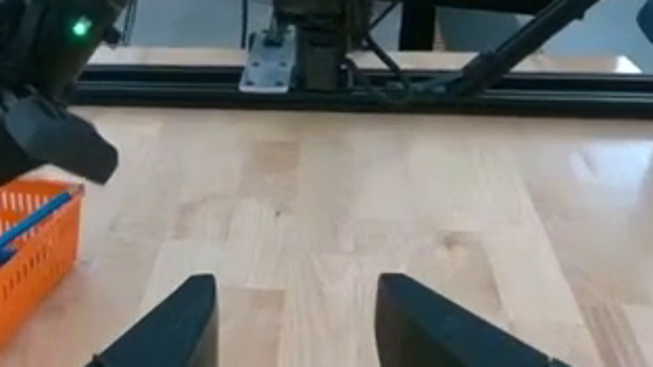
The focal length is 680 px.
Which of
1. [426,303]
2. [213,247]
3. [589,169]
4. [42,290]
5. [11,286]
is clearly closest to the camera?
[426,303]

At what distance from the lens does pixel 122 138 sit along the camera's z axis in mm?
635

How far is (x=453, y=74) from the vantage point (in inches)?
27.05

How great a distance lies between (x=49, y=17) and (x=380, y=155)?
348 mm

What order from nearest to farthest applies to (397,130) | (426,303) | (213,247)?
1. (426,303)
2. (213,247)
3. (397,130)

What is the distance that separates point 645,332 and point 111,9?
36.8 centimetres

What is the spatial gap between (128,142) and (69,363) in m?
0.29

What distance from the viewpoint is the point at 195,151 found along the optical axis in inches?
24.28

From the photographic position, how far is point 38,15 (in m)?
0.33

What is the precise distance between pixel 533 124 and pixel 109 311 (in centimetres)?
44.4

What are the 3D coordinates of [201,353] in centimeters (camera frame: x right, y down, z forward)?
(-1.5, 2.1, 8.0)

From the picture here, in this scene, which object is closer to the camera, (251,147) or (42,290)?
(42,290)

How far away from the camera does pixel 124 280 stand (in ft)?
1.49

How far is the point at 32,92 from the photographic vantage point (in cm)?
33.2

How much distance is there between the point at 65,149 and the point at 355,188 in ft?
0.96

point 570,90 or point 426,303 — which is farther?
point 570,90

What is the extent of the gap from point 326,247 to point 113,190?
7.56 inches

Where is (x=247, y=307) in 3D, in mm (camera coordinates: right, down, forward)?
(-53, 81, 437)

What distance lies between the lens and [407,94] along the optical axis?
2.260 ft

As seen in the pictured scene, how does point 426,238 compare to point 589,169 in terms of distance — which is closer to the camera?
point 426,238

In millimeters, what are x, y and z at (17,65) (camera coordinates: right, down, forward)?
(-159, -61, 331)

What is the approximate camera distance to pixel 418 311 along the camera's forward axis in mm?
92

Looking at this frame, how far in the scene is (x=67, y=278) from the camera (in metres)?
0.45
